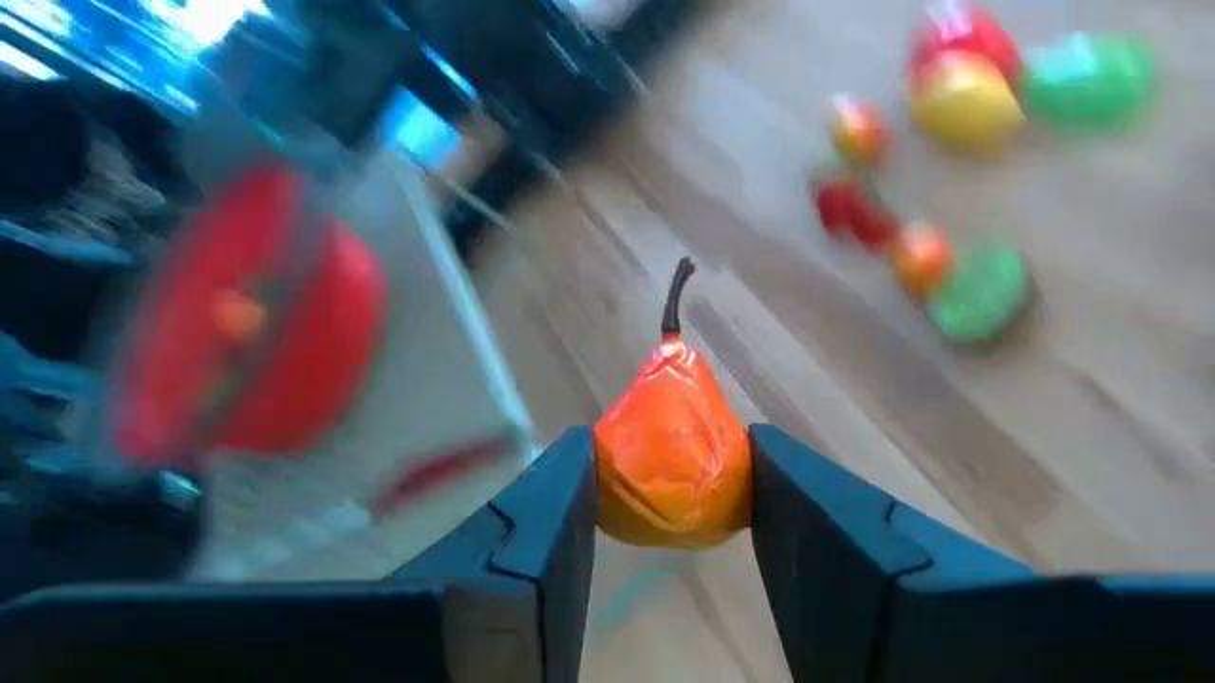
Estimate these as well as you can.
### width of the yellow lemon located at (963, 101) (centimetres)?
6.3 centimetres

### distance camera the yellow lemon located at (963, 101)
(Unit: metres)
0.339 metres

